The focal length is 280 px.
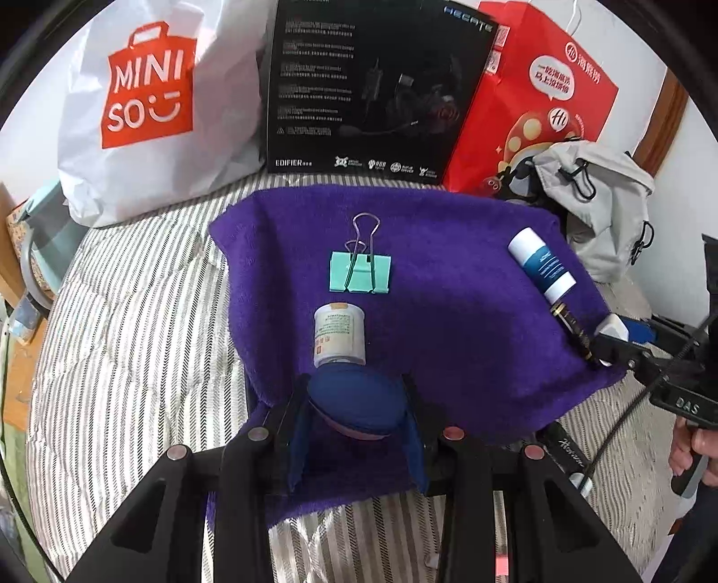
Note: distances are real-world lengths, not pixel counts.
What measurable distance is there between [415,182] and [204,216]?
0.242 m

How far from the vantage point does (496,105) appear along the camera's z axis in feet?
0.671

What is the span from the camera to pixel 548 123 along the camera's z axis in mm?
205

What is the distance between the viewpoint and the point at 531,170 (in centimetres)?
26.2

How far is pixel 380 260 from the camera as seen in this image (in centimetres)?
18.9

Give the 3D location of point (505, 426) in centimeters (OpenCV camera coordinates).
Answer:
(10.2, 7.8, 15.4)

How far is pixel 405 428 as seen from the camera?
0.095 meters

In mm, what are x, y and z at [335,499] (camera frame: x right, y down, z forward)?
(-10, 100, 121)

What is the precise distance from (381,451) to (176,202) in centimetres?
27.9

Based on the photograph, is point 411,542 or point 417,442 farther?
point 411,542

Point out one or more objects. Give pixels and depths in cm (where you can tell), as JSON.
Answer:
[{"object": "mint binder clip", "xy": [359, 271], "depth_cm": 18.9}, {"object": "purple towel", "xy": [449, 323], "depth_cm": 19.3}, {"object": "crinkled white shopping bag", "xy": [135, 108]}, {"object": "small white bottle", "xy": [340, 334], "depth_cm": 14.5}, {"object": "red paper bag", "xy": [539, 99]}, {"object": "striped bed", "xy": [135, 341], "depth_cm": 15.0}]

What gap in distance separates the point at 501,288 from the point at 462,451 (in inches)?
7.68

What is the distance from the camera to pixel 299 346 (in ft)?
0.541

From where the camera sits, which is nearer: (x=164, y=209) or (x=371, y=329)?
(x=371, y=329)

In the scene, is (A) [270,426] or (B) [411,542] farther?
(B) [411,542]

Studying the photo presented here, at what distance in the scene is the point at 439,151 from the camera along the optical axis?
272 millimetres

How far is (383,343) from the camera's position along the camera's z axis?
0.578 feet

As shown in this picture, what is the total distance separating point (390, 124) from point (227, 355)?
0.264 metres
